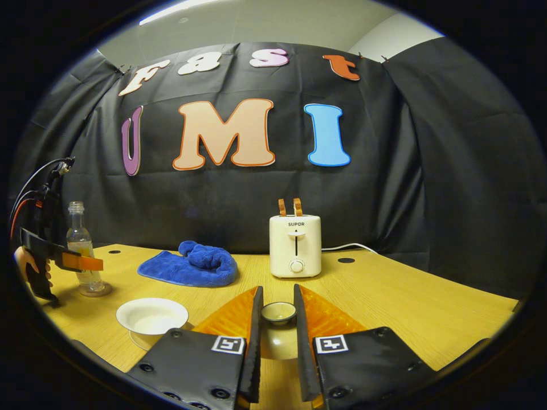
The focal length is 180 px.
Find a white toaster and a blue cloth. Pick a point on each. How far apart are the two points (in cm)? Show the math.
White toaster: pixel (294, 229), depth ≈ 45.2 cm
Blue cloth: pixel (205, 265), depth ≈ 46.4 cm
Difference in the image plane ≈ 27.5 cm
Depth difference = 46.4 − 45.2 = 1.2 cm
Straight-line distance = √(difference in the image plane² + depth difference²) = √(27.5² + 1.2²) = 27.5 cm
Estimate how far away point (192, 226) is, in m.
0.69
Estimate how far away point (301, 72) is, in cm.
66.8
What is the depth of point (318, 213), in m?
0.70
